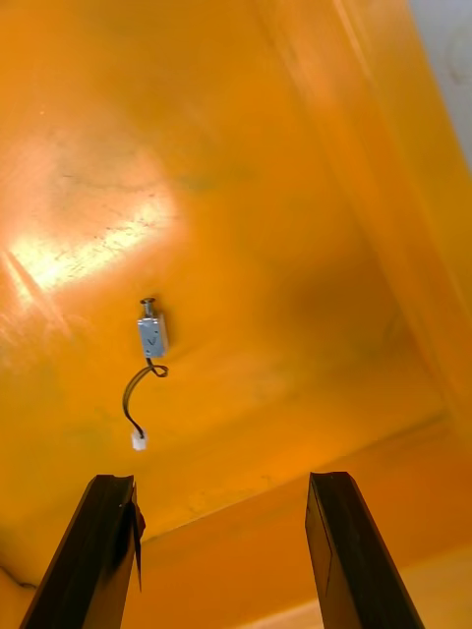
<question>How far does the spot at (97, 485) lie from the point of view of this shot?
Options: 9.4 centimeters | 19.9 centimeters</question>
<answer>9.4 centimeters</answer>
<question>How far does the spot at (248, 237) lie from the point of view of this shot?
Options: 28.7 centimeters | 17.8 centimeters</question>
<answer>17.8 centimeters</answer>
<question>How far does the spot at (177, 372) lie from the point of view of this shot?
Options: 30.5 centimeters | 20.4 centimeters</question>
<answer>20.4 centimeters</answer>
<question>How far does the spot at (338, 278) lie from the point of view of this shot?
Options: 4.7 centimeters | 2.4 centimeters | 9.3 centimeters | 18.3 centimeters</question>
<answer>18.3 centimeters</answer>
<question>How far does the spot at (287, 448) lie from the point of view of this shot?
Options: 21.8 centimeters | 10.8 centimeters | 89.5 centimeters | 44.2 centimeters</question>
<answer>21.8 centimeters</answer>
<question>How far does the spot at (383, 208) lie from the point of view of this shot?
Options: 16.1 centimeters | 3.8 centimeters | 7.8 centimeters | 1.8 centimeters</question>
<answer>16.1 centimeters</answer>
